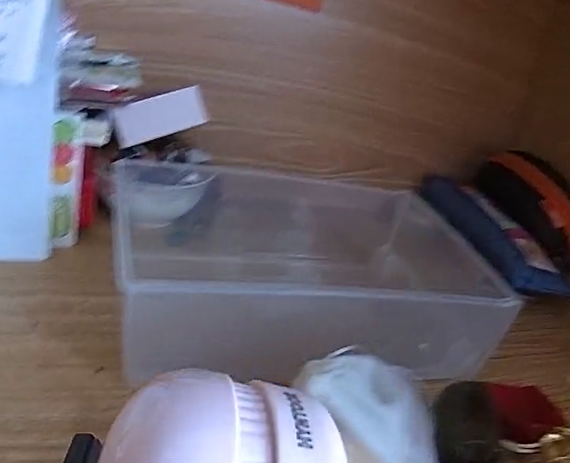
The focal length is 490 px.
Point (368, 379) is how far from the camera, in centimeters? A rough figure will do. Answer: 22 cm.
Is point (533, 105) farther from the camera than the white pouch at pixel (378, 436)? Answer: Yes.
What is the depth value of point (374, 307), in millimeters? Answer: 264 mm.
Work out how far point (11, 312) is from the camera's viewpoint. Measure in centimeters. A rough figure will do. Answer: 27 cm.
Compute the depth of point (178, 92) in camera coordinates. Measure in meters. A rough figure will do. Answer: 0.37 m.
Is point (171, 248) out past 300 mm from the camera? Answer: Yes.
